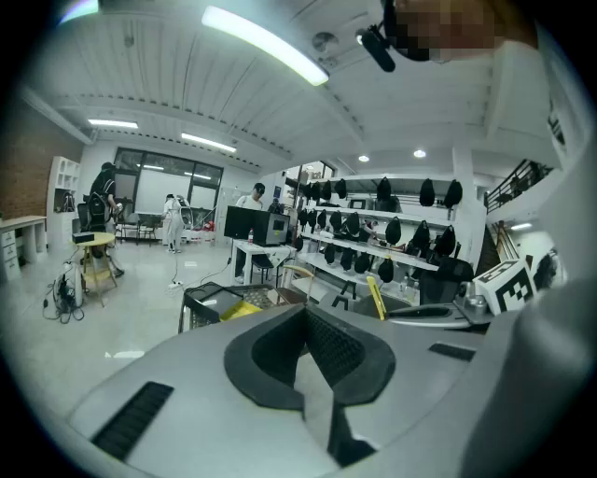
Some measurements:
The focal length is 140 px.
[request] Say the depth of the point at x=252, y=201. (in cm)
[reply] 222.6 cm
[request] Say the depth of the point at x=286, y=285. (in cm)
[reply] 214.5 cm
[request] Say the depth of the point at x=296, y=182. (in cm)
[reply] 597.2 cm
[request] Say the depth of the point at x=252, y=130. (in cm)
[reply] 233.1 cm
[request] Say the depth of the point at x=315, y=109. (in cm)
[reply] 163.8 cm
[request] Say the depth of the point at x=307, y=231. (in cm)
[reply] 207.8 cm
